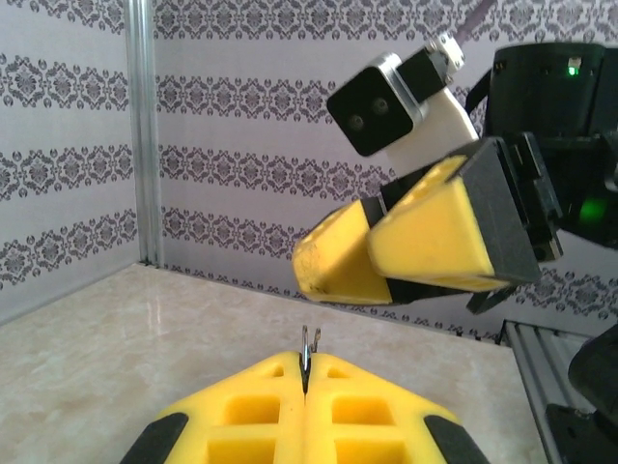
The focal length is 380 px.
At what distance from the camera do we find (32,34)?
1.829 ft

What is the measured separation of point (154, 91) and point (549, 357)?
83.4 centimetres

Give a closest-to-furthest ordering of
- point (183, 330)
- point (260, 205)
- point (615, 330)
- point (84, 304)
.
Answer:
point (615, 330), point (183, 330), point (84, 304), point (260, 205)

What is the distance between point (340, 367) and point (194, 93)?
75.1 centimetres

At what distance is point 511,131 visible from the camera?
22.2 cm

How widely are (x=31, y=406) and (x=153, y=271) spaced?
372 mm

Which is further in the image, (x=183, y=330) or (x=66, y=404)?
(x=183, y=330)

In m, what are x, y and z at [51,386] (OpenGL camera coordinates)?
(-0.289, -0.174, -0.433)

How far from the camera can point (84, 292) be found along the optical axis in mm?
653

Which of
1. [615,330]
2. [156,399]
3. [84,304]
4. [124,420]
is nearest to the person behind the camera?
[615,330]

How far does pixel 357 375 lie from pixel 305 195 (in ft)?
2.120

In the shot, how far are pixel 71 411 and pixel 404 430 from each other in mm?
457

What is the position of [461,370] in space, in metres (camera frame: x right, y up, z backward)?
(0.215, -0.183, -0.512)

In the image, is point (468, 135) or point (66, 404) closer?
point (468, 135)

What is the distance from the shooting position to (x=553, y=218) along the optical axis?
16.6 centimetres

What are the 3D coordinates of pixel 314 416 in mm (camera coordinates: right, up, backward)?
(2, -31, -64)

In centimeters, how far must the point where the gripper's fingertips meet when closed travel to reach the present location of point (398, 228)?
6.2

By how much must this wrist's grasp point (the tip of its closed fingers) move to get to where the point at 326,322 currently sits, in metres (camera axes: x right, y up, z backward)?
(0.038, -0.106, -0.518)

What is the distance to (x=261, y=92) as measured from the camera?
69.1cm

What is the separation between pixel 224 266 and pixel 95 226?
0.262 metres

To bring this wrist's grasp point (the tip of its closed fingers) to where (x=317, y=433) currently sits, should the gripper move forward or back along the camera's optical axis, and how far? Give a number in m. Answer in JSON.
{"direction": "back", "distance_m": 0.035}

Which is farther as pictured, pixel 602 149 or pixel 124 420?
pixel 124 420

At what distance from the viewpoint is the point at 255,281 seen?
0.803 meters

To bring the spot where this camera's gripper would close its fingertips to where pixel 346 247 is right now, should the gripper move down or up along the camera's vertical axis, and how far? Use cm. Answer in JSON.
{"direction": "up", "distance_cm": 2.8}

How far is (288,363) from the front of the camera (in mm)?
84

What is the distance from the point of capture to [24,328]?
1.769 ft

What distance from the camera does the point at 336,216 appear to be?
200mm
